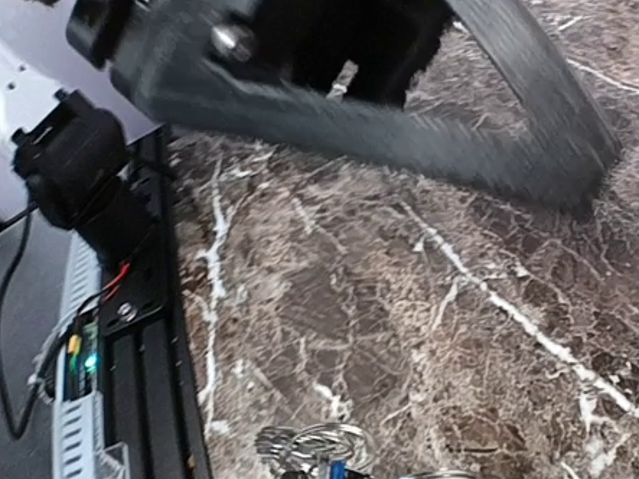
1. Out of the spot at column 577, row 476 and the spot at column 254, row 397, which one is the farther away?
spot at column 254, row 397
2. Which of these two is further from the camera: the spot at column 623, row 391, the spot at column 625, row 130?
spot at column 625, row 130
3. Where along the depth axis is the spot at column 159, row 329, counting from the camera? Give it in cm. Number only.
35.5
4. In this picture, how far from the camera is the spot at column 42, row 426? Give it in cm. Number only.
32.6
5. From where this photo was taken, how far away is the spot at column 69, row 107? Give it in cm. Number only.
34.2
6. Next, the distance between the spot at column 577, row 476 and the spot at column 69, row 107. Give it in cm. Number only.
41.1
